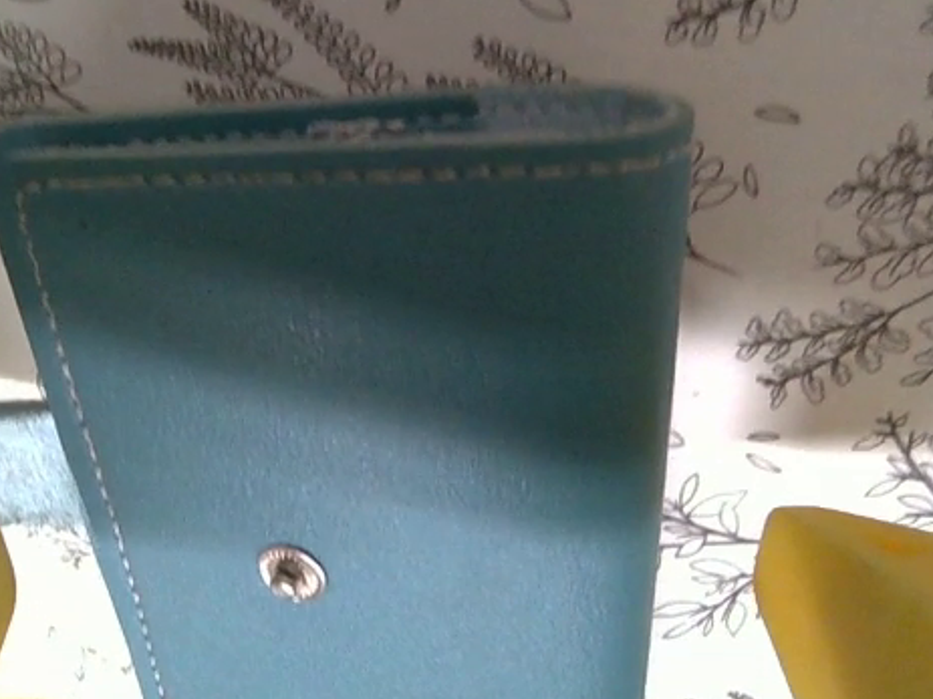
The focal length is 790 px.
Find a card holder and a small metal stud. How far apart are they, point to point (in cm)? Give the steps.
Card holder: pixel (353, 341), depth ~ 7.9 cm
Small metal stud: pixel (295, 577), depth ~ 9.4 cm
Difference across the image ~ 3.1 cm
Depth difference = 9.4 - 7.9 = 1.5 cm
Total distance = sqrt(difference across the image**2 + depth difference**2) = sqrt(3.1**2 + 1.5**2) = 3.4 cm
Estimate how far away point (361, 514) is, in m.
0.09
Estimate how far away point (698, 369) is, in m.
0.10
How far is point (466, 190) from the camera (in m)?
0.07
